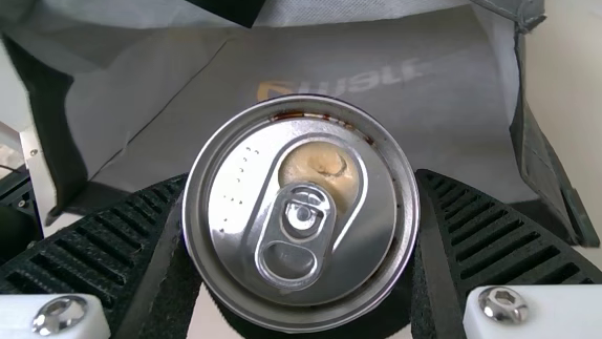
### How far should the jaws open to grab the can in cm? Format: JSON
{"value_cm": 5.4}

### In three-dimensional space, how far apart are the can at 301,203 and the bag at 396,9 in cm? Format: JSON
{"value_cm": 14.3}

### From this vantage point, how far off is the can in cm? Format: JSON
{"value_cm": 9.4}

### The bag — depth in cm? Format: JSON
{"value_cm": 20.4}

